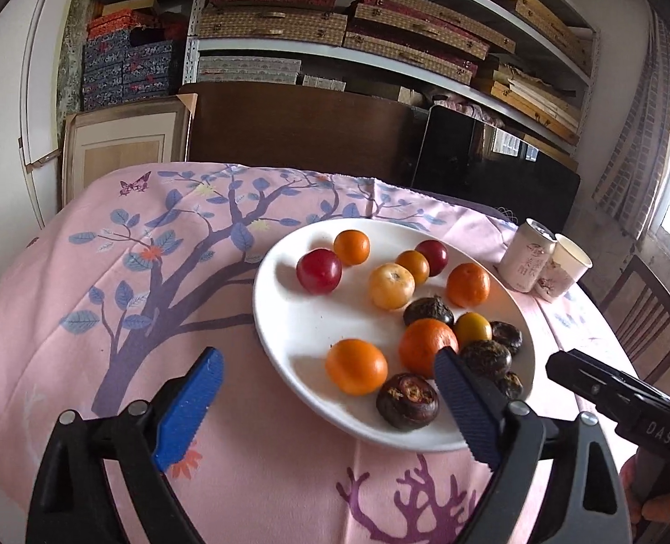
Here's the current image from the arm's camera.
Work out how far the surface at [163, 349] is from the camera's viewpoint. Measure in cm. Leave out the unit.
17.5
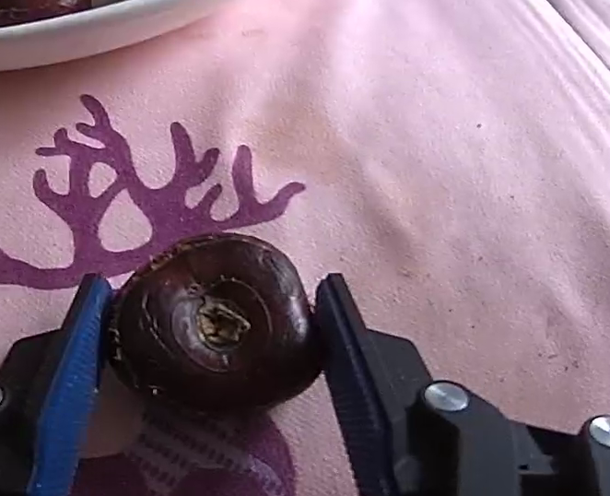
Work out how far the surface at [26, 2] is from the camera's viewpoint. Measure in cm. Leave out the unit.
14.4
